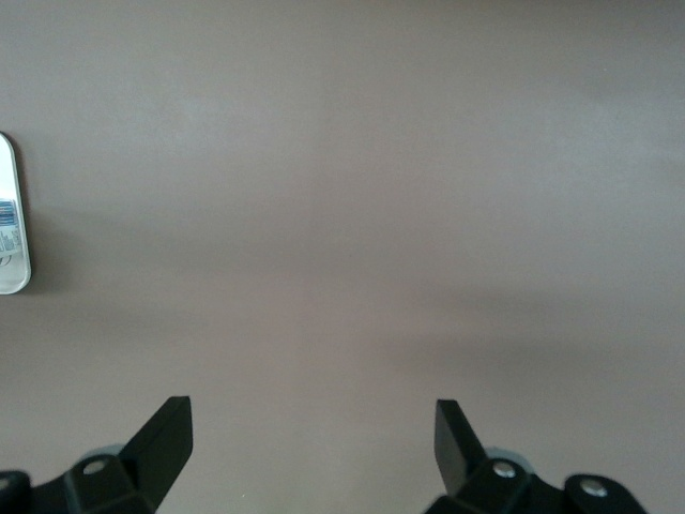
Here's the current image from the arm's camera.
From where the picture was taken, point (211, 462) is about 61 cm away.
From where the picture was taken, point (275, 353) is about 58 cm away.
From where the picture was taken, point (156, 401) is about 59 cm away.
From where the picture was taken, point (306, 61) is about 52 cm away.
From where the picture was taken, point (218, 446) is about 61 cm away.
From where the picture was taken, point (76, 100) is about 52 cm away.
